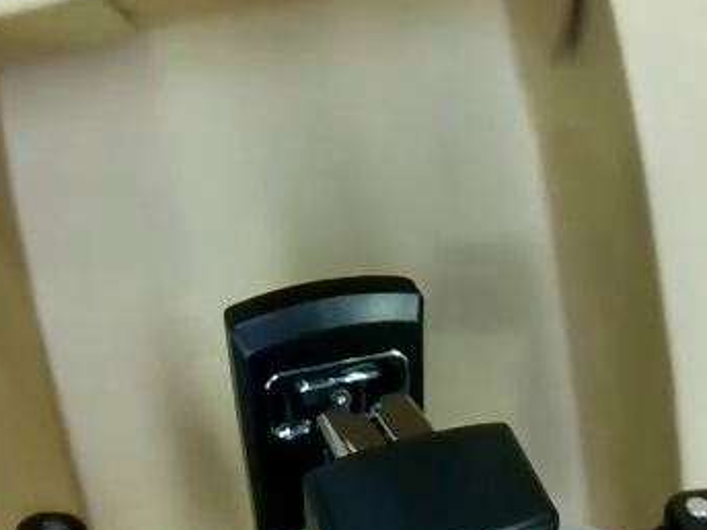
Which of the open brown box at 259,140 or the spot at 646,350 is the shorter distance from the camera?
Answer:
the spot at 646,350
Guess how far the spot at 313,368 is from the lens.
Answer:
14.1 cm
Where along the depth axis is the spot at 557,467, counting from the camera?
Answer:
25.2 cm
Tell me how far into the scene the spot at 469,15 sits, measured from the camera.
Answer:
23.9 cm
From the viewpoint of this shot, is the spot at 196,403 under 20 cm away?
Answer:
nope
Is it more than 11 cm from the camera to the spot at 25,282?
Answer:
yep
